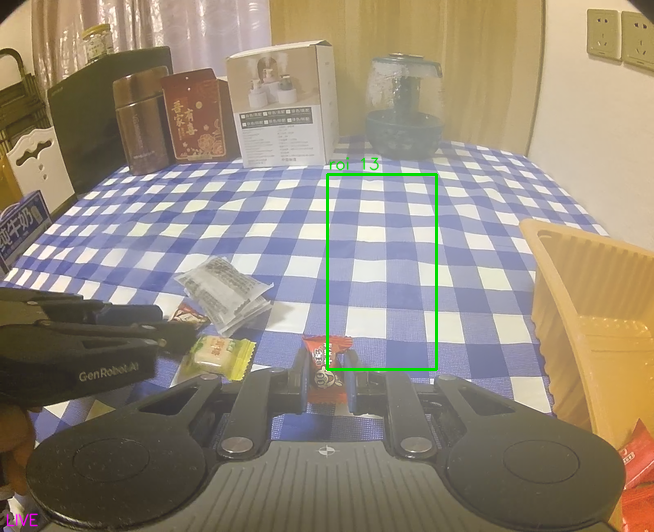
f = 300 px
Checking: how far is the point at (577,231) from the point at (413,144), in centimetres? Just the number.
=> 30.5
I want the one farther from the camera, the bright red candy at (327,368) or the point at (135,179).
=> point at (135,179)
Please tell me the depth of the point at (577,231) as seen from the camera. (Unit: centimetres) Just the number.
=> 17.3
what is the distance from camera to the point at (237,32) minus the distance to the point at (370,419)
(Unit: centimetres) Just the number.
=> 86.0
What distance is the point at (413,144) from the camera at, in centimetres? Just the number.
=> 41.9
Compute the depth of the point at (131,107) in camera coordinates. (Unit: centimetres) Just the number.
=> 39.5
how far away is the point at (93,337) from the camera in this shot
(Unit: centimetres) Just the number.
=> 10.8
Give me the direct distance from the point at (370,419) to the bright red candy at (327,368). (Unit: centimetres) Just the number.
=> 5.1
